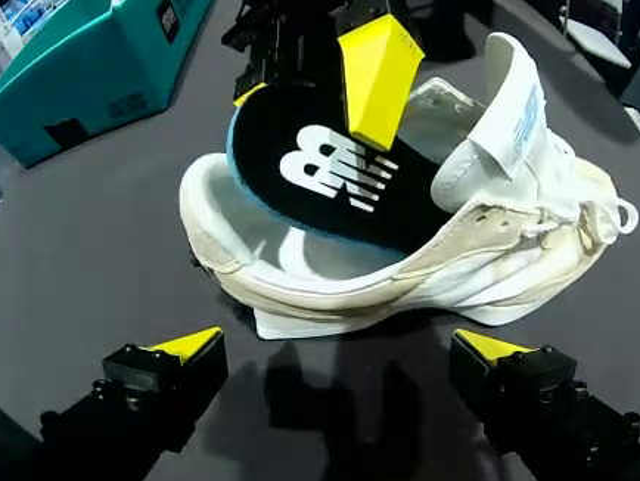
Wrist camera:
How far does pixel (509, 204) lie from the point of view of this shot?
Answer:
0.099 m
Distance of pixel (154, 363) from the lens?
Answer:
0.069 m
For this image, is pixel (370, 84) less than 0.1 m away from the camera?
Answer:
yes
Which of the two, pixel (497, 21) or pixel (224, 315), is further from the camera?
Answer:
pixel (497, 21)
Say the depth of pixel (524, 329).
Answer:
0.178 m
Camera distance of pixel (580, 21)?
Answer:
1.010 m
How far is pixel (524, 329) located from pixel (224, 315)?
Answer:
0.210 m
